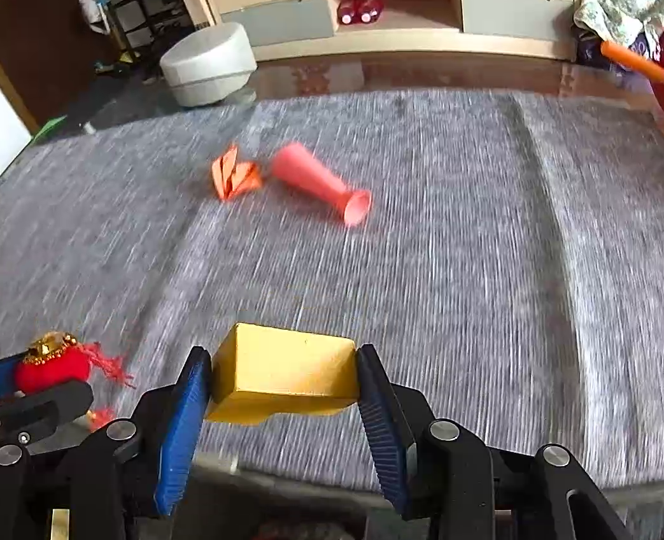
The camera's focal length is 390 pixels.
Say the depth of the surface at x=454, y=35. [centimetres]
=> 124.6 centimetres
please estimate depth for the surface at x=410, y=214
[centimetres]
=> 30.3 centimetres
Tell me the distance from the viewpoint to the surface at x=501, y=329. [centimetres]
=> 23.3 centimetres
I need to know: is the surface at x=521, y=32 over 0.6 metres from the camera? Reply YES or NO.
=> YES
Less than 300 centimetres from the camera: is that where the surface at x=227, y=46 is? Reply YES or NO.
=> YES
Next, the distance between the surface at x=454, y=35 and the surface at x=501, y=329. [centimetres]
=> 141.5 centimetres
